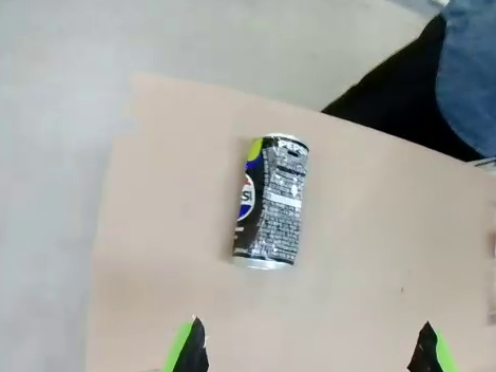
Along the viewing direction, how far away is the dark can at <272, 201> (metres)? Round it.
It's roughly 0.31 m from the lens.

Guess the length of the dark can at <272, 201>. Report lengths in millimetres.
I'd guess 112 mm.

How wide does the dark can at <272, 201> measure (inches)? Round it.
Best guess: 2 in.

